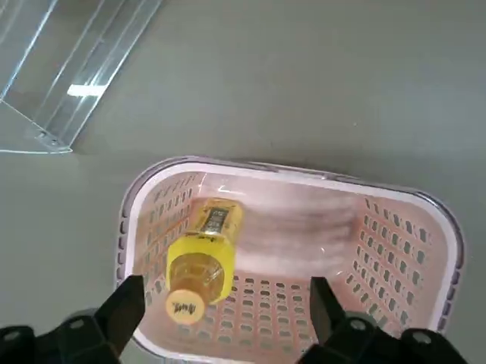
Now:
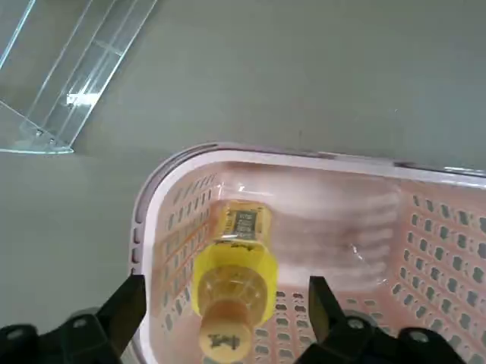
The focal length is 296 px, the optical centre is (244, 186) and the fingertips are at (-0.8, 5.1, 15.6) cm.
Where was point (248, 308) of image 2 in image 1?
[205, 286]
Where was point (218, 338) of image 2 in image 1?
[179, 305]
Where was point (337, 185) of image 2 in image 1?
[302, 190]
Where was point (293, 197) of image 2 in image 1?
[263, 198]
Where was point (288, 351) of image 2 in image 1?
[248, 326]
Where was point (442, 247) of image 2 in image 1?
[382, 244]
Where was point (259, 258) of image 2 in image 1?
[219, 248]
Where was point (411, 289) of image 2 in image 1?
[360, 279]
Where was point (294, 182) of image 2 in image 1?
[264, 186]
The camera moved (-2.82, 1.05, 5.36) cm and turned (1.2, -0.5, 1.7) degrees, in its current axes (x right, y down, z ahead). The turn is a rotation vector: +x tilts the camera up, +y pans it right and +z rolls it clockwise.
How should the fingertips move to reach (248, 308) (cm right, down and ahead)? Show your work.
Same point in image 1: (205, 286)
Lens distortion: small
With the camera's turn undone = (205, 286) rotated by (-1.2, 0.5, -1.7) degrees = (210, 294)
Disparity in x = 210 - 248 = -38 px
Pixels from centre = 210 - 244 = -34 px
Depth = (focal length × move right - pixels from centre × move ahead) / disparity = (296 × (-2.82) - (-34) × 5.36) / (-38) = (-834.72 - (-182.24)) / (-38) = -652.48 / (-38) = 17.2 cm
Right of the camera = (x - centre x) × depth / focal length = (248 - 244) × 17.2 / 296 = 0.2 cm
Down from the camera = (y - centre y) × depth / focal length = (308 - 186) × 17.2 / 296 = 7.1 cm
From the fingertips = (right, down, depth) - fingertips = (0.2, 7.1, 17.2) - (-0.8, 5.1, 15.6) = (1.0, 2.0, 1.6) cm
If I closed now, would that point be between the fingertips? no
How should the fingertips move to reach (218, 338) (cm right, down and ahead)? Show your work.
Same point in image 1: (179, 305)
Lens distortion: small
With the camera's turn undone = (179, 305) rotated by (-1.2, 0.5, -1.7) degrees = (185, 314)
Disparity in x = 185 - 218 = -33 px
Pixels from centre = 185 - 244 = -59 px
Depth = (focal length × move right - pixels from centre × move ahead) / disparity = (296 × (-2.82) - (-59) × 5.36) / (-33) = (-834.72 - (-316.24)) / (-33) = -518.48 / (-33) = 15.7 cm
Right of the camera = (x - centre x) × depth / focal length = (218 - 244) × 15.7 / 296 = -1.4 cm
Down from the camera = (y - centre y) × depth / focal length = (338 - 186) × 15.7 / 296 = 8.1 cm
From the fingertips = (right, down, depth) - fingertips = (-1.4, 8.1, 15.7) - (-0.8, 5.1, 15.6) = (-0.6, 3.0, 0.1) cm
If I closed now, would that point be between the fingertips? no
